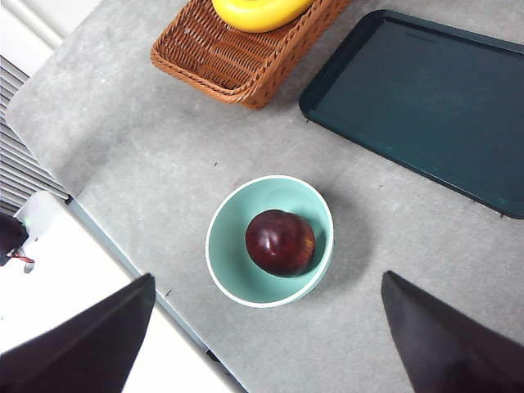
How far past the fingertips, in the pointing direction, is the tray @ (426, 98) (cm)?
Approximately 28.4 cm
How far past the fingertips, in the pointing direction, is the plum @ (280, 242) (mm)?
Approximately 173 mm
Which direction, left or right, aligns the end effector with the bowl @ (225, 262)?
Left
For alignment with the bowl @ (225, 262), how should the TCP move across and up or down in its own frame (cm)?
Left by 4.1 cm; down by 11.4 cm
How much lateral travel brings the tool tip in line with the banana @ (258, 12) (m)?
Left by 0.013 m
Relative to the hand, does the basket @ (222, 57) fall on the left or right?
Left
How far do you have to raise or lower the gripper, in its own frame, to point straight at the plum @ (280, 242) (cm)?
Down by 7.9 cm
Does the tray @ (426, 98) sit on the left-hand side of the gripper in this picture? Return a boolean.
False
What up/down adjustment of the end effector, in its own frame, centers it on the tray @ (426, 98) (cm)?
Up by 2.7 cm
